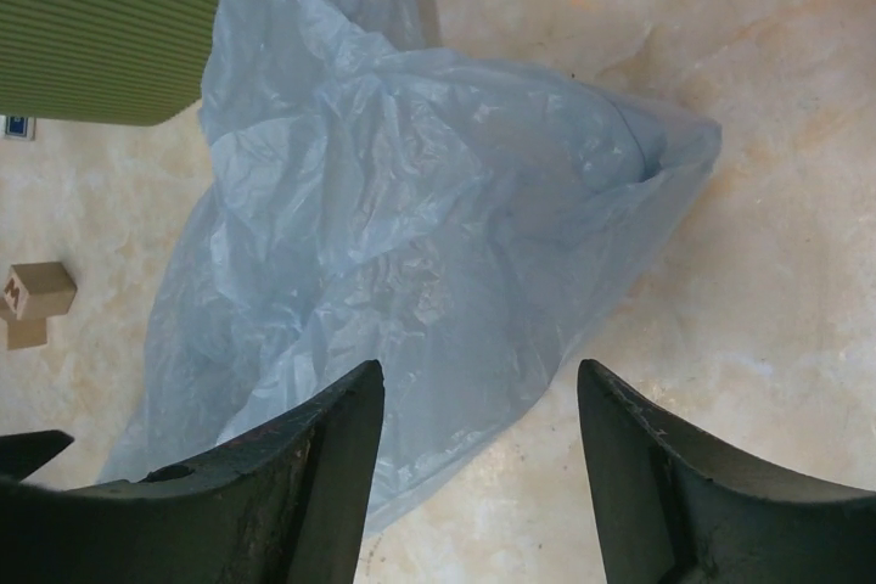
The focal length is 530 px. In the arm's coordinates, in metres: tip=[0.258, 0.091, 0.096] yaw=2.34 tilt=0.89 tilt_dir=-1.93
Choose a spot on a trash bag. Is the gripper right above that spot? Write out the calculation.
Trash bag: at (434, 218)
Spot straight below the gripper: (574, 330)
Offset right in the picture ≈ -0.060 m
Offset up in the picture ≈ 0.047 m
Picture right, in the arm's axes = (cos(yaw), sin(yaw)) = (cos(2.34), sin(2.34)) = (-0.696, 0.718)
Picture up, in the arm's axes = (-sin(yaw), cos(yaw)) = (-0.718, -0.696)
Move = offset right × picture right + offset up × picture up = -0.060 × (-0.696, 0.718) + 0.047 × (-0.718, -0.696) = (0.008, -0.076) m
New position = tip + move = (0.258, 0.091) + (0.008, -0.076) = (0.266, 0.015) m
Distance to move = √(0.008² + (-0.076)²) = 0.076 m
Lined up (within 0.02 m)? 0.076 ≥ 0.02, so no
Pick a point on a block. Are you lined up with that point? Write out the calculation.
Block: at (40, 288)
Spot straight below the gripper: (574, 330)
Offset right in the picture ≈ -0.392 m
Offset up in the picture ≈ 0.002 m
Picture right, in the arm's axes = (cos(yaw), sin(yaw)) = (cos(2.34), sin(2.34)) = (-0.696, 0.718)
Picture up, in the arm's axes = (-sin(yaw), cos(yaw)) = (-0.718, -0.696)
Move = offset right × picture right + offset up × picture up = -0.392 × (-0.696, 0.718) + 0.002 × (-0.718, -0.696) = (0.271, -0.283) m
New position = tip + move = (0.258, 0.091) + (0.271, -0.283) = (0.529, -0.192) m
Distance to move = √(0.271² + (-0.283)²) = 0.392 m
Lined up (within 0.02 m)? 0.392 ≥ 0.02, so no
